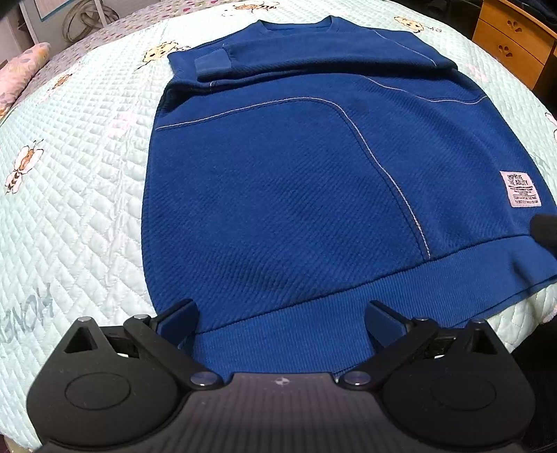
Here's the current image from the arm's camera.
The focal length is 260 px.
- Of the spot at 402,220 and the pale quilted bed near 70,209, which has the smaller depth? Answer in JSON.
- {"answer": "spot at 402,220"}
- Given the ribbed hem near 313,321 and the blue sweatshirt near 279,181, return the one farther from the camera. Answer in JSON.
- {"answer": "blue sweatshirt"}
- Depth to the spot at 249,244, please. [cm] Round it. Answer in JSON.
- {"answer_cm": 17}
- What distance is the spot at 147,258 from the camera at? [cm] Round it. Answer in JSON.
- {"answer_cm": 17}
